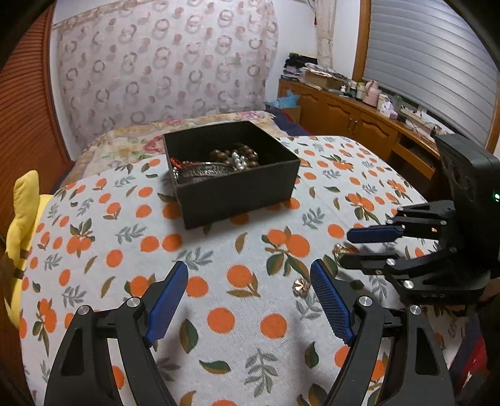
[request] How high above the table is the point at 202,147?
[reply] 2.6 cm.
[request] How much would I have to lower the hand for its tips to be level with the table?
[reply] 3.3 cm.
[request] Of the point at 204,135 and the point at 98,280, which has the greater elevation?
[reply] The point at 204,135.
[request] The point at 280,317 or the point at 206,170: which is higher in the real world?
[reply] The point at 206,170.
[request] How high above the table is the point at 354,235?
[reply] 1.6 cm.
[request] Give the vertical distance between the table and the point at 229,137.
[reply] 3.5 cm.
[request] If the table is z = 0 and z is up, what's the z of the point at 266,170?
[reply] 5.2 cm.
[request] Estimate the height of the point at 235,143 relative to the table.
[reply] 2.4 cm.
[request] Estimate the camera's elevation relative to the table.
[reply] 15.1 cm.
